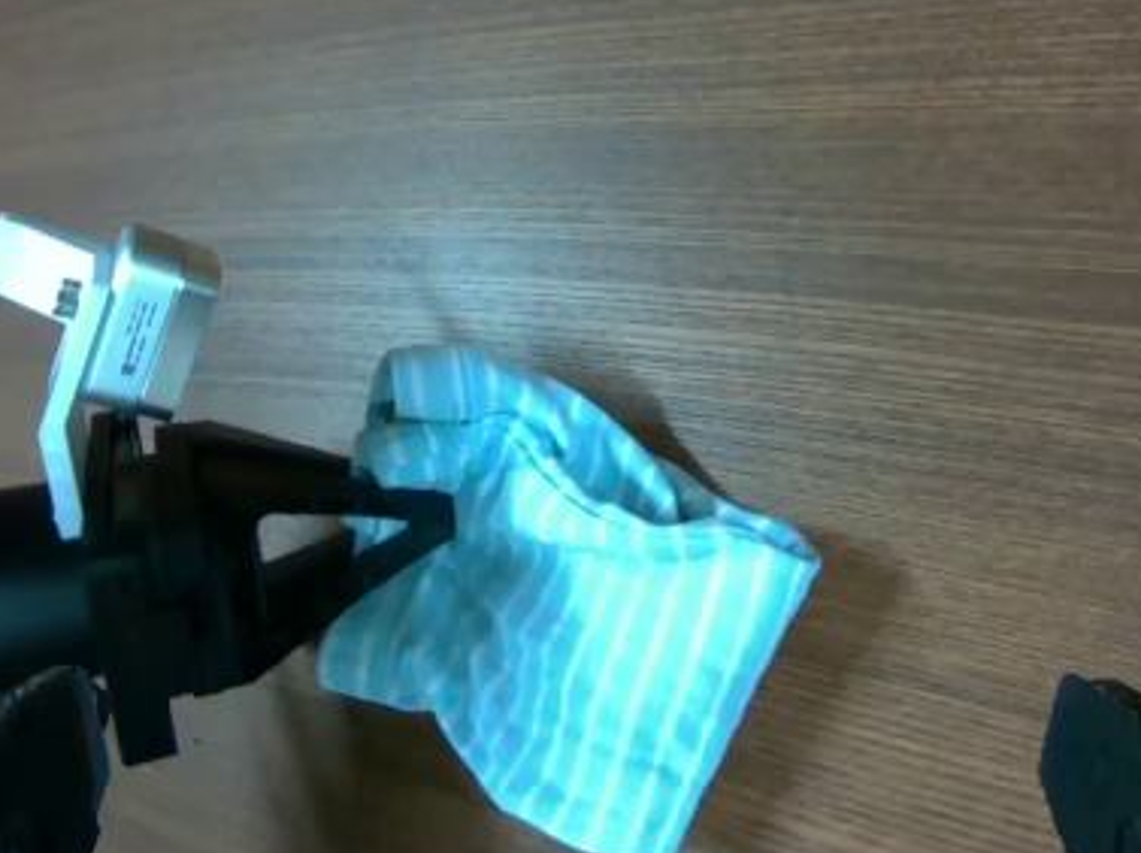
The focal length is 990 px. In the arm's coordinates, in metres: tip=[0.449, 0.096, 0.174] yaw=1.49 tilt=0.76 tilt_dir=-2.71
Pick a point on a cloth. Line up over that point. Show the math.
Cloth: at (576, 633)
Spot straight below the gripper: (895, 631)
Offset right in the picture ≈ -0.083 m
Offset up in the picture ≈ -0.002 m
Picture right, in the arm's axes = (cos(yaw), sin(yaw)) = (cos(1.49), sin(1.49)) = (0.081, 0.997)
Picture up, in the arm's axes = (-sin(yaw), cos(yaw)) = (-0.997, 0.081)
Move = offset right × picture right + offset up × picture up = -0.083 × (0.081, 0.997) + (-0.002) × (-0.997, 0.081) = (-0.005, -0.083) m
Target = tip + move = (0.449, 0.096) + (-0.005, -0.083) = (0.444, 0.013) m
Length of the move = √((-0.005)² + (-0.083)²) = 0.083 m
Lined up before the move (within 0.02 m)? 0.083 ≥ 0.02, so no
